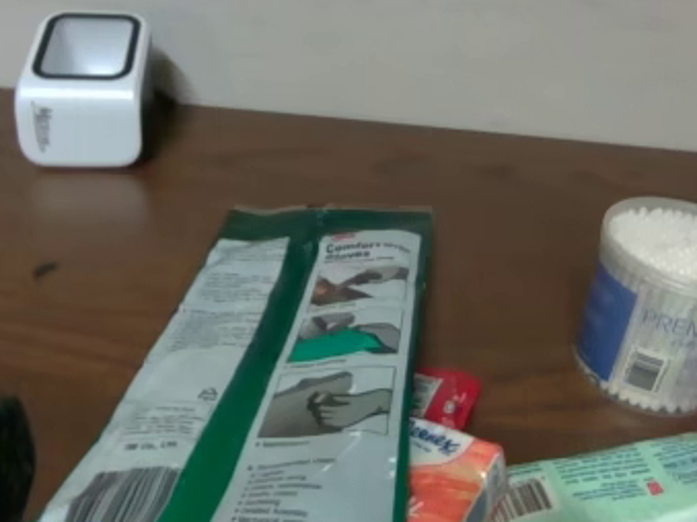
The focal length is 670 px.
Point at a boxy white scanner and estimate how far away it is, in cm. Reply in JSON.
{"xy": [85, 83], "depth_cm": 47.8}
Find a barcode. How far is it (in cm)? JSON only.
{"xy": [116, 506], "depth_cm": 22.5}
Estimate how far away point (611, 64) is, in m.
0.576
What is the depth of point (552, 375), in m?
0.348
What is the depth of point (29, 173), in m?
0.492
